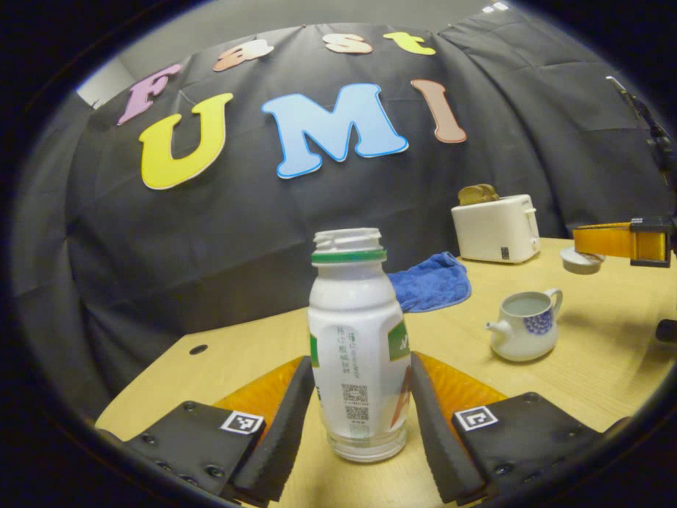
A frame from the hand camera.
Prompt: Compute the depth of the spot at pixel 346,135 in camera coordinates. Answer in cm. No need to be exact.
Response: About 57 cm.

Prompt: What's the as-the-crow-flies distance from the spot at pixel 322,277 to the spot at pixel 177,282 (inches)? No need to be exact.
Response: Straight line: 25 in.

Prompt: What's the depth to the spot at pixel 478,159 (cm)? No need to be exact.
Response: 63 cm.

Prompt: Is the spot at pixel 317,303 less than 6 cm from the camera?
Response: No.

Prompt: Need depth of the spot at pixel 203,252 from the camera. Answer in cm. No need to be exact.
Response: It's 55 cm away.

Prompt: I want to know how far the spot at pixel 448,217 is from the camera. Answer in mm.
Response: The depth is 622 mm.

